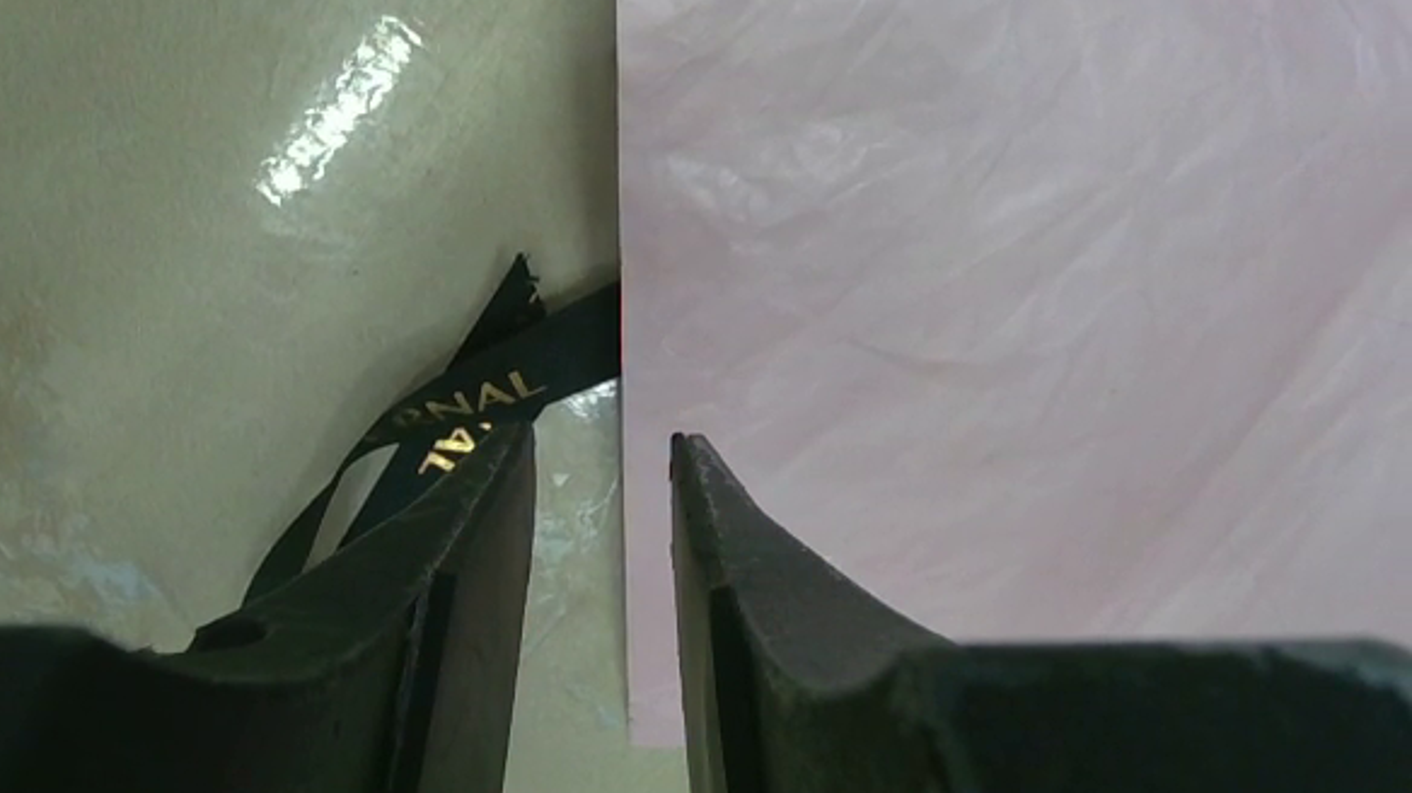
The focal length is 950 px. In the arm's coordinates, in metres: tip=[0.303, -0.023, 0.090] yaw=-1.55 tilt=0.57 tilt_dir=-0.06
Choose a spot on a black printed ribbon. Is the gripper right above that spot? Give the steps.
Black printed ribbon: pixel (523, 359)
Going straight down, the gripper lands at: (599, 314)
Gap right in the picture ≈ -0.017 m
Gap up in the picture ≈ -0.010 m
Picture right, in the arm's axes = (cos(yaw), sin(yaw)) = (cos(-1.55), sin(-1.55)) = (0.021, -1.000)
Picture up, in the arm's axes = (-sin(yaw), cos(yaw)) = (1.000, 0.021)
Move = gap right · picture right + gap up · picture up = -0.017 · (0.021, -1.000) + (-0.010) · (1.000, 0.021) = (-0.010, 0.017) m
New position = tip + move = (0.303, -0.023) + (-0.010, 0.017) = (0.293, -0.006) m
Distance to move = √((-0.010)² + 0.017²) = 0.01972 m
Lined up (within 0.02 m)? 0.01972 < 0.02, so yes
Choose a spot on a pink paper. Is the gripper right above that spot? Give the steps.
Pink paper: pixel (1016, 6)
Going straight down, the gripper lands at: (599, 314)
Gap right in the picture ≈ 0.088 m
Gap up in the picture ≈ 0.069 m
Picture right, in the arm's axes = (cos(yaw), sin(yaw)) = (cos(-1.55), sin(-1.55)) = (0.021, -1.000)
Picture up, in the arm's axes = (-sin(yaw), cos(yaw)) = (1.000, 0.021)
Move = gap right · picture right + gap up · picture up = 0.088 · (0.021, -1.000) + 0.069 · (1.000, 0.021) = (0.071, -0.087) m
New position = tip + move = (0.303, -0.023) + (0.071, -0.087) = (0.374, -0.110) m
Distance to move = √(0.071² + (-0.087)²) = 0.112 m
Lined up (within 0.02 m)? 0.112 ≥ 0.02, so no
